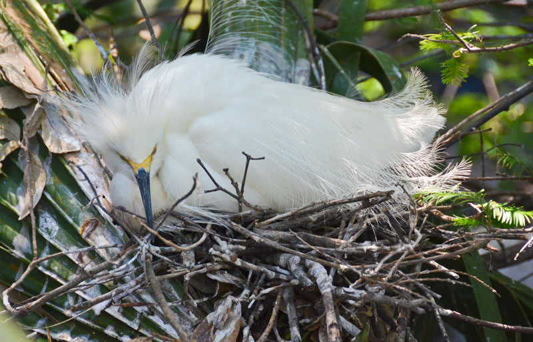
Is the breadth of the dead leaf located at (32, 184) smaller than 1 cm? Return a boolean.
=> False
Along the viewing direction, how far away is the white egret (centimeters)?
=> About 89 cm.
